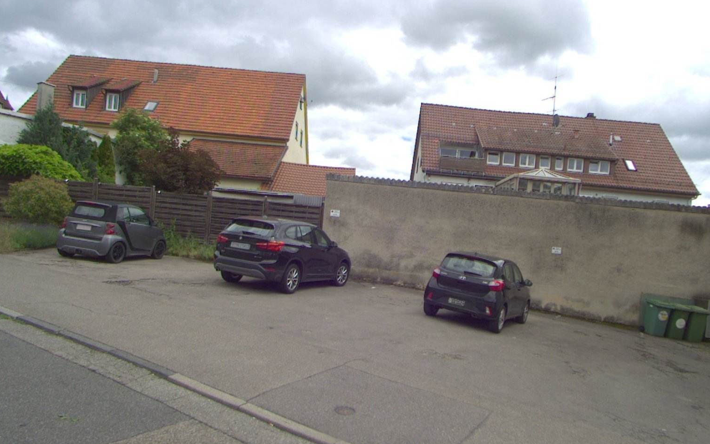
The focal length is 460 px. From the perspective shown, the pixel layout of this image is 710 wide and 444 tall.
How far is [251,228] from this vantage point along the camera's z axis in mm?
11312

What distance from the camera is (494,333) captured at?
30.2 ft

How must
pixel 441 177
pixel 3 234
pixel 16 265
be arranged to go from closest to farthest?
pixel 16 265, pixel 3 234, pixel 441 177

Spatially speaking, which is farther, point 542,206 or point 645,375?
point 542,206

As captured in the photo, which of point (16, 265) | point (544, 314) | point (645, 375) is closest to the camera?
point (645, 375)

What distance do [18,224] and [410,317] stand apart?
11295 millimetres

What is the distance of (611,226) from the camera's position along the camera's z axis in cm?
1486

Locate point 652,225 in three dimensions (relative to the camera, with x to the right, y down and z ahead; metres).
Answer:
(9.78, 0.10, 14.83)

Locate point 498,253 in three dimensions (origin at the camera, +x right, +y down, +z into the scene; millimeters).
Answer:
(4696, 982, 14925)

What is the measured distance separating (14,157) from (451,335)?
48.6ft

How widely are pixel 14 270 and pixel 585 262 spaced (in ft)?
50.3

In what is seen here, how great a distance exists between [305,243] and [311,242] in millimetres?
493

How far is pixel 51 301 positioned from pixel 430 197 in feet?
35.7

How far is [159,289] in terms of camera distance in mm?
9179

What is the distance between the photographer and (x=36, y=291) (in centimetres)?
757

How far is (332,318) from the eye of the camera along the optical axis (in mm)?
8411

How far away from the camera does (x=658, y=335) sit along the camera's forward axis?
542 inches

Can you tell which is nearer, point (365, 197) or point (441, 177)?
point (365, 197)

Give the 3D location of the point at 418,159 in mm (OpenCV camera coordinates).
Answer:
(5525, -5196, 40313)

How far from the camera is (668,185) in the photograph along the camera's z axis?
32.1m

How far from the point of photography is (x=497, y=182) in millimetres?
32353

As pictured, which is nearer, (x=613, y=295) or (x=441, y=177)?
(x=613, y=295)

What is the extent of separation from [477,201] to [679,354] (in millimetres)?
6865
